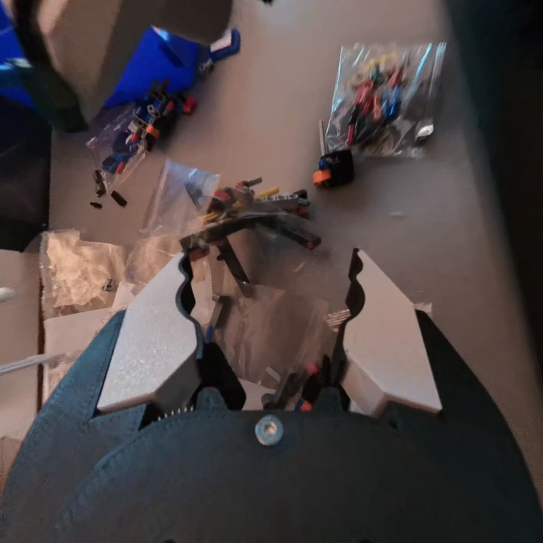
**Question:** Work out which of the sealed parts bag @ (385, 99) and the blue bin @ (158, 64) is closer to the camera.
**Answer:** sealed parts bag

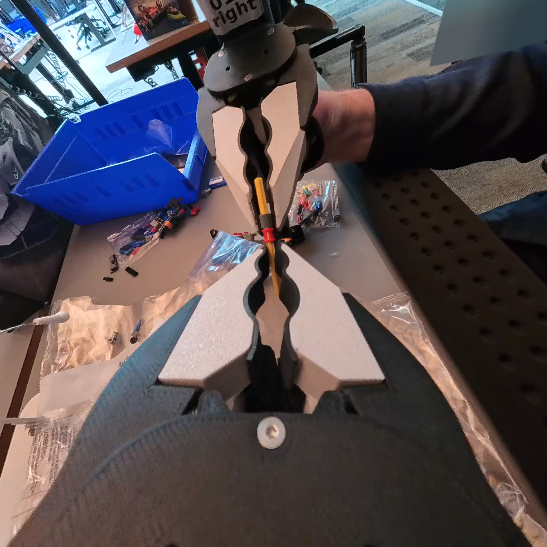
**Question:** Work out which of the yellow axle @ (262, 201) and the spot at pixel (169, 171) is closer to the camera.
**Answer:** yellow axle @ (262, 201)

